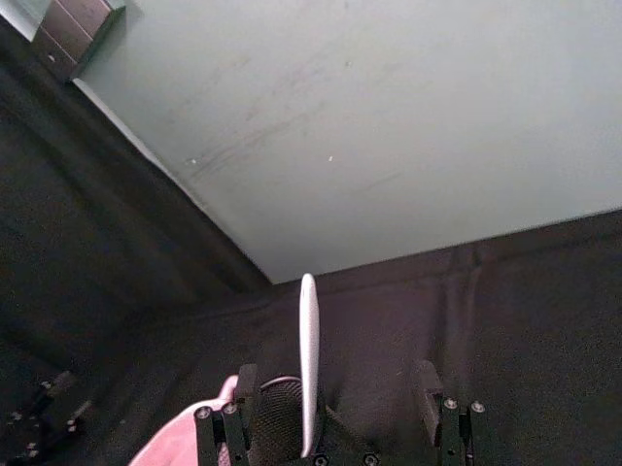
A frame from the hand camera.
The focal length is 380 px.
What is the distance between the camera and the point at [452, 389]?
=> That's 31 centimetres.
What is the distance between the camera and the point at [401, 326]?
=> That's 39 centimetres.
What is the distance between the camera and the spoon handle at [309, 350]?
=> That's 21 centimetres.
